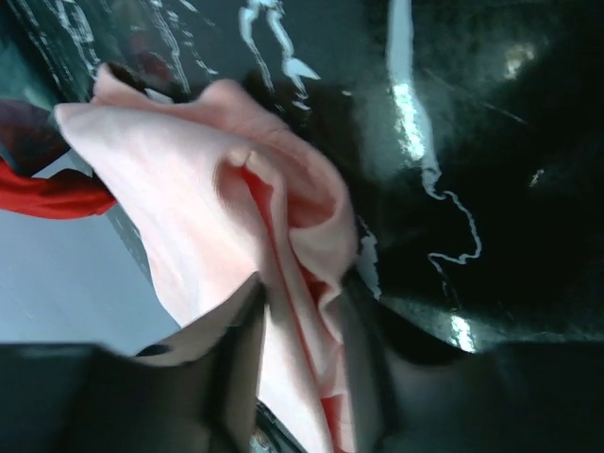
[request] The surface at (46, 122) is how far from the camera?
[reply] 15.9 inches
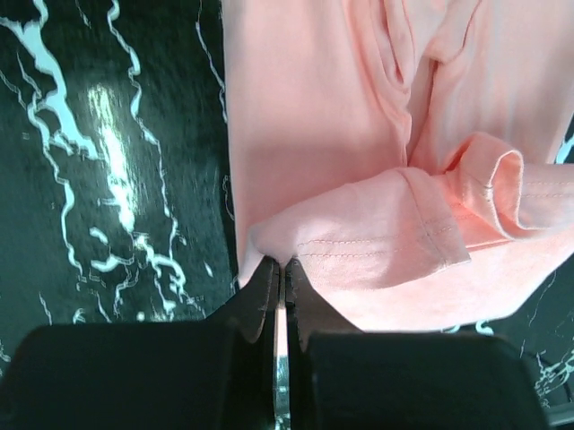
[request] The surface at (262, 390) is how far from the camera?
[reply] 2.5 inches
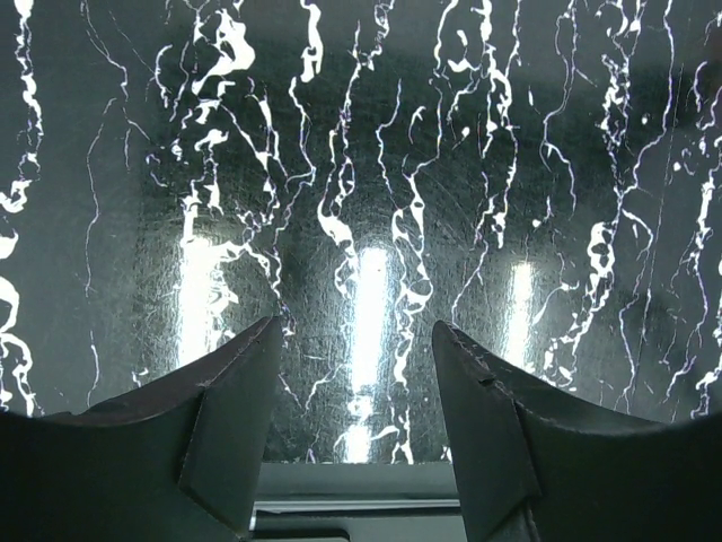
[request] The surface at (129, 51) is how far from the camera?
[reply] 11.2 inches
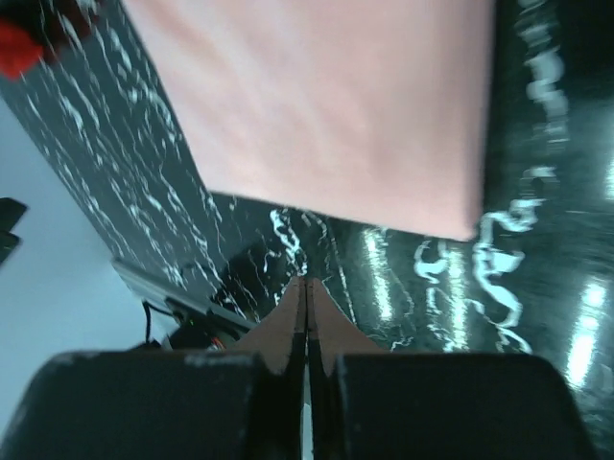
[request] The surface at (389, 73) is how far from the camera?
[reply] 6.3 inches
